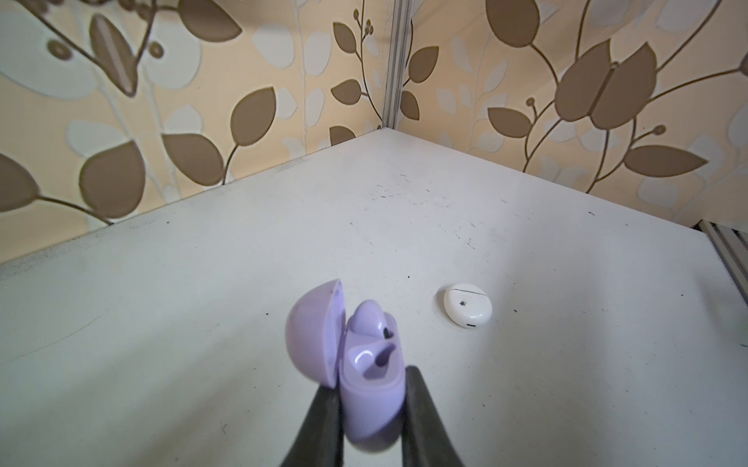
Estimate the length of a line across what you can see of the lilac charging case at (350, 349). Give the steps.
True size ≈ 5.1 cm
Opposite edges: (308, 291), (401, 420)
Apparent size = √((401 - 308)² + (420 - 291)²) = 159 px
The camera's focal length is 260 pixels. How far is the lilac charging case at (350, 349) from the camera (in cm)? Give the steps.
Depth = focal length × true size / apparent size = 260 × 5.1 / 159 = 8.3 cm
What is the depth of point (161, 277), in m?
0.285
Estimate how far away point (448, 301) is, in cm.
27.5
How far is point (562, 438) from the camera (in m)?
0.203
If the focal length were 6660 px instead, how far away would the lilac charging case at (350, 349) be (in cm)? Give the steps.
Depth = focal length × true size / apparent size = 6660 × 5.1 / 159 = 213.6 cm
